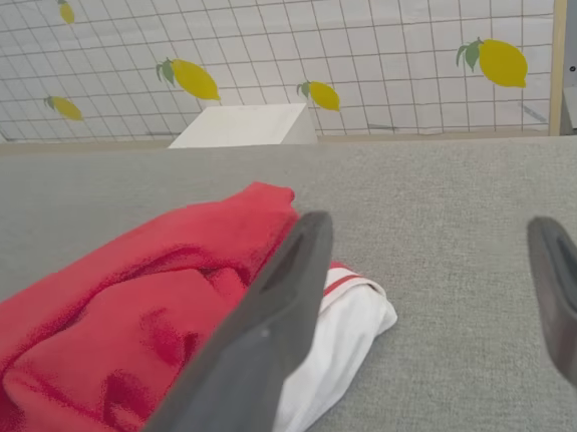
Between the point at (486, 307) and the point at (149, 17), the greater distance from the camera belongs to the point at (149, 17).
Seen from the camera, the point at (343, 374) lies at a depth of 0.222 m.
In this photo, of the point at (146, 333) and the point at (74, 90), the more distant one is the point at (74, 90).
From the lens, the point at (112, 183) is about 0.448 m away.
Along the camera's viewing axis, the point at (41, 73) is 1.168 m out.
